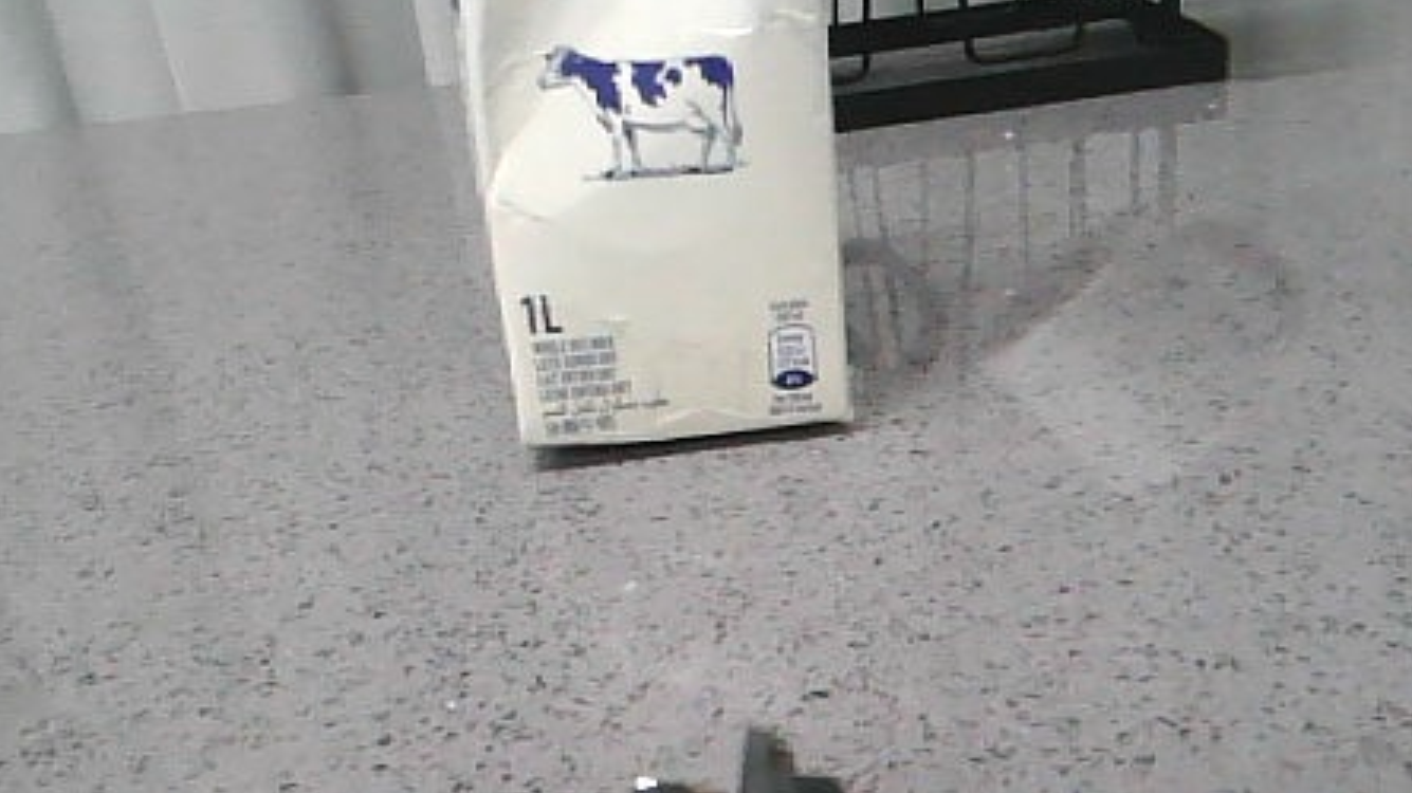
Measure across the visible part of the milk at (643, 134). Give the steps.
Physical span: about 7.2 cm
Opposite edges: (471, 144), (832, 124)
Apparent span = sqrt((832 - 471)^2 + (144 - 124)^2) = 362 px
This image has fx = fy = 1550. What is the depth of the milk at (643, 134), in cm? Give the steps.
Distance from the camera = focal length * physical span / apparent span = 1550 * 7.2 / 362 = 30.8 cm
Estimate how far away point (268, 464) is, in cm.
36.8
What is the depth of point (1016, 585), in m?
0.279
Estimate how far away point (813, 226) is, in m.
0.320
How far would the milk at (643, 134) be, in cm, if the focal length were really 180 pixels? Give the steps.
Distance from the camera = focal length * physical span / apparent span = 180 * 7.2 / 362 = 3.6 cm
